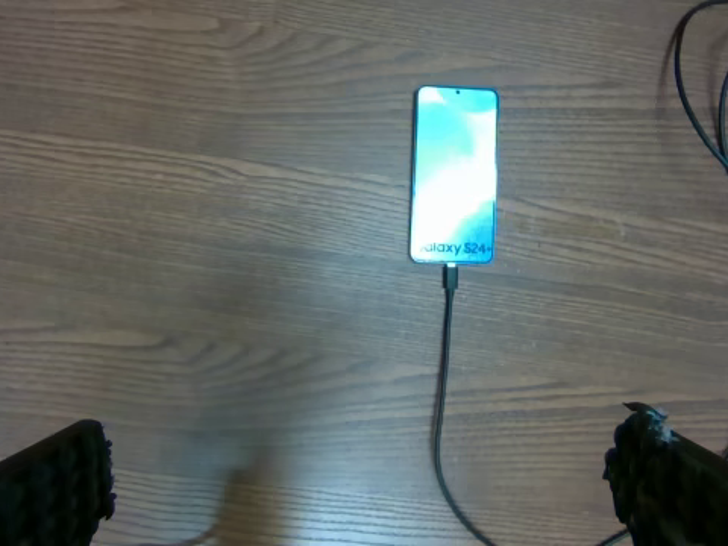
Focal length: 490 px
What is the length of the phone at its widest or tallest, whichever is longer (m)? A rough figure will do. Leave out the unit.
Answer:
0.16
